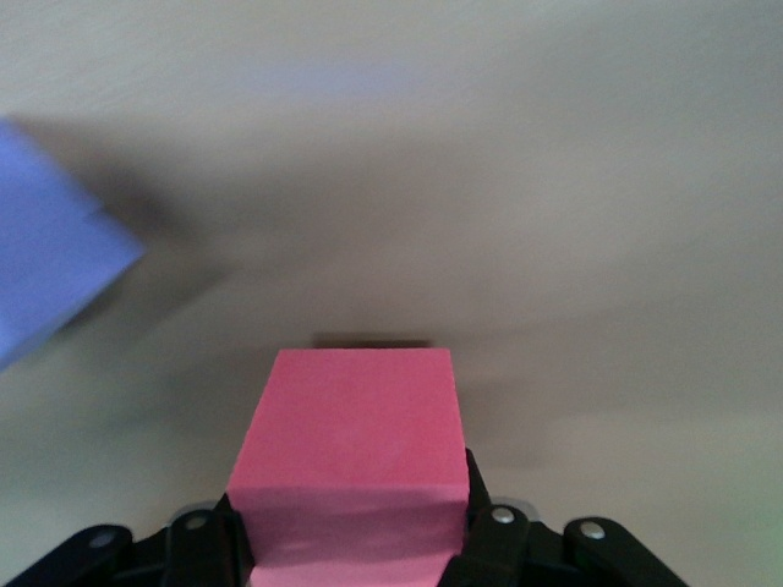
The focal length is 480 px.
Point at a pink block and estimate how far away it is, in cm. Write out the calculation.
Location: (349, 482)
Edge pixels: (235, 467), (465, 467)
Size in pixels = 465 - 235 = 230 px
Real size ≈ 5.6 cm
Depth = focal length × real size / size in pixels = 480 × 5.6 / 230 = 11.7 cm
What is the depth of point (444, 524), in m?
0.115
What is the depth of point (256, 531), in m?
0.117
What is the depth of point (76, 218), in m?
0.153
